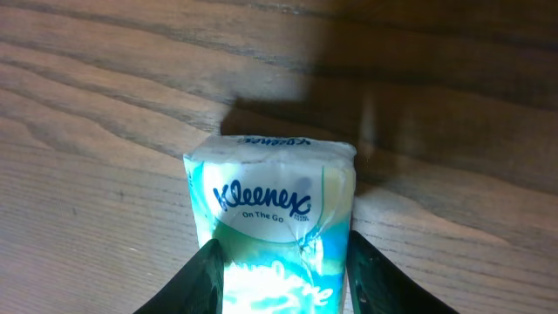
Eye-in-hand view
sideways alignment to the packet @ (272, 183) (centimetres)	0.1 left
the packet depth from viewpoint (centimetres)	8.2
Wrist camera up/down from the tool axis toward the packet	up
